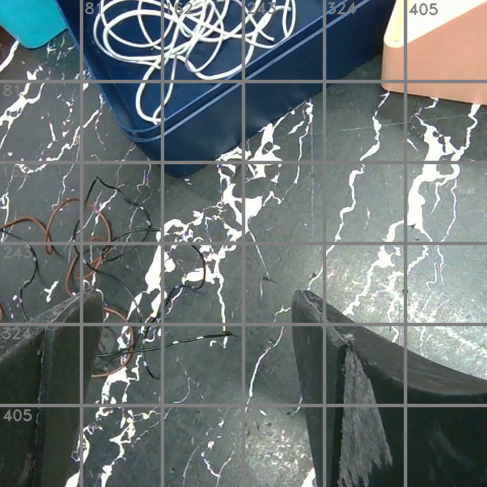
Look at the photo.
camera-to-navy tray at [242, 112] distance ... 10.5 inches
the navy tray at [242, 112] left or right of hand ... right
